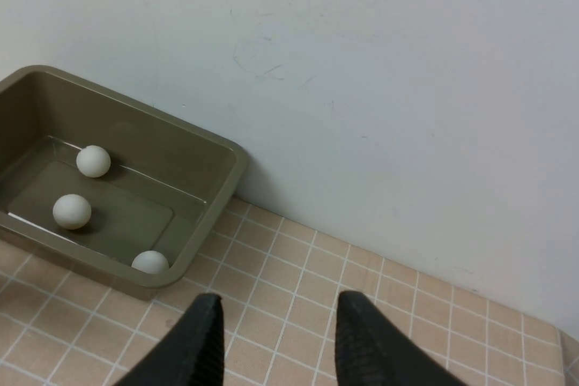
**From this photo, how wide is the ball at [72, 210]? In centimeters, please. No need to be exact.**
Approx. 4 cm

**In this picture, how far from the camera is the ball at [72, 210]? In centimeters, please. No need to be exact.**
Approx. 54 cm

